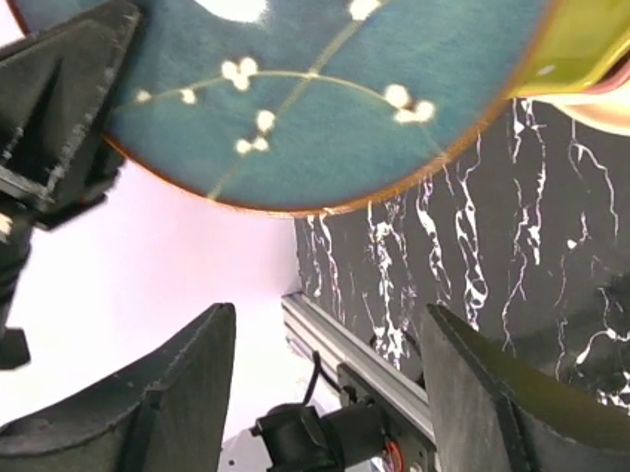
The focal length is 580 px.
<question>So how far away from us is the spot at (x=629, y=340) in this picture? Reply in plain English.</question>
<answer>Seen from the camera, the spot at (x=629, y=340) lies at a depth of 328 mm.</answer>
<question>What is the depth value of the spot at (x=86, y=77)? Reply in plain English.</question>
<answer>From where the picture was taken, the spot at (x=86, y=77) is about 227 mm away.</answer>
<question>The spot at (x=330, y=144) or the spot at (x=130, y=144), which one's closer? Reply in plain English.</question>
<answer>Checking the spot at (x=130, y=144) against the spot at (x=330, y=144), the one with less depth is the spot at (x=330, y=144).</answer>
<question>Distance, the spot at (x=159, y=15) to the spot at (x=274, y=190)? Reply in plain English.</question>
<answer>The distance of the spot at (x=159, y=15) from the spot at (x=274, y=190) is about 77 mm.</answer>
<question>Depth of the spot at (x=159, y=15) from the viewer? Reply in plain English.</question>
<answer>From where the picture was taken, the spot at (x=159, y=15) is about 216 mm away.</answer>
<question>So how far away from us is the spot at (x=192, y=115) in this picture? Reply in plain English.</question>
<answer>The range from the camera to the spot at (x=192, y=115) is 221 mm.</answer>
<question>What's the distance to the spot at (x=274, y=190) from the camera position? Reply in plain English.</question>
<answer>The camera is separated from the spot at (x=274, y=190) by 218 mm.</answer>
